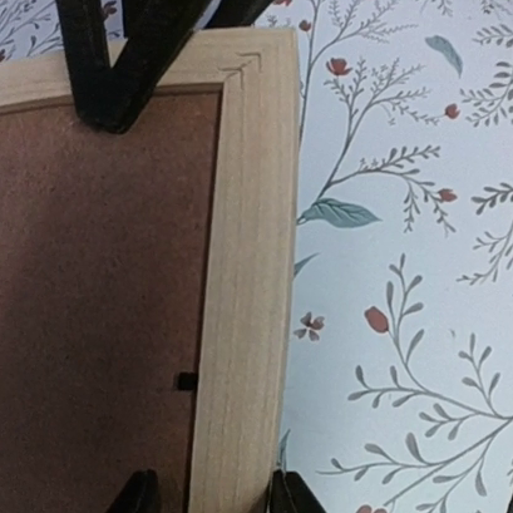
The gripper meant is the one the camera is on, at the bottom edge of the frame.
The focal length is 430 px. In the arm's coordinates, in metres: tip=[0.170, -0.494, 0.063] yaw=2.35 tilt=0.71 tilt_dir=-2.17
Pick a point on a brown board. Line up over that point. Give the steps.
Brown board: at (10, 264)
Going straight down, the gripper lands at: (215, 490)
Error right in the image ≈ -0.056 m
Error up in the image ≈ 0.057 m
Image right, in the arm's axes = (cos(yaw), sin(yaw)) = (cos(2.35), sin(2.35)) = (-0.703, 0.711)
Image up, in the arm's axes = (-sin(yaw), cos(yaw)) = (-0.711, -0.703)
Move = error right · image right + error up · image up = -0.056 · (-0.703, 0.711) + 0.057 · (-0.711, -0.703) = (-0.001, -0.080) m
Goal = tip + move = (0.170, -0.494) + (-0.001, -0.080) = (0.169, -0.574) m
Distance to move = √((-0.001)² + (-0.080)²) = 0.080 m
Lined up to begin with (within 0.02 m)? 0.080 ≥ 0.02, so no
